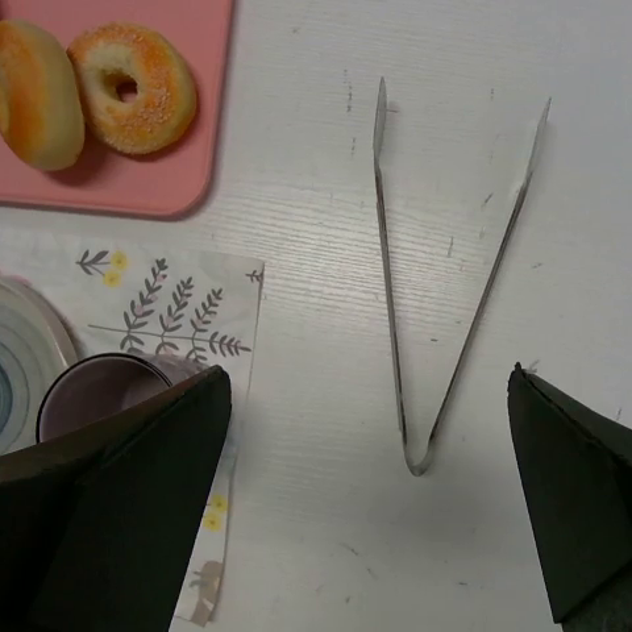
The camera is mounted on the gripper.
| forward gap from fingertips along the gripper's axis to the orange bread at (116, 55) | 28.3 centimetres |
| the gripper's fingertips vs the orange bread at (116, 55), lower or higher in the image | lower |
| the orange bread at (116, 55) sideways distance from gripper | left 18.5 centimetres |
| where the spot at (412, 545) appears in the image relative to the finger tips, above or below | below |
